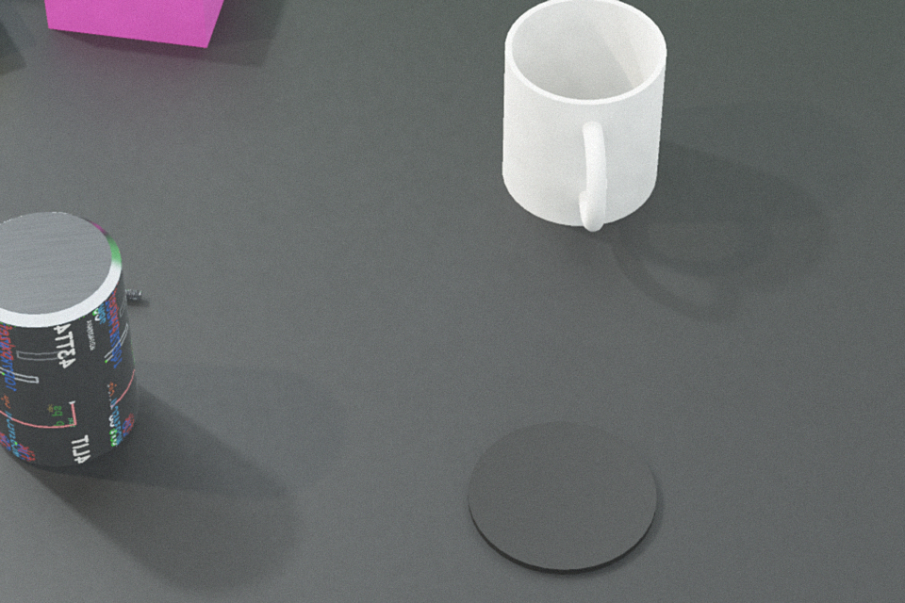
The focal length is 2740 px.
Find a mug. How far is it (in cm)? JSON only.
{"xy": [583, 138], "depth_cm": 140.4}
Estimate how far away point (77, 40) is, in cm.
154.9
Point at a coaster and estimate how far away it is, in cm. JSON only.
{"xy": [562, 497], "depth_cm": 132.3}
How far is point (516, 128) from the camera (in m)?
1.426
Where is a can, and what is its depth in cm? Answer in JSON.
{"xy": [63, 341], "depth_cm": 127.0}
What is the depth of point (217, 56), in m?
1.540
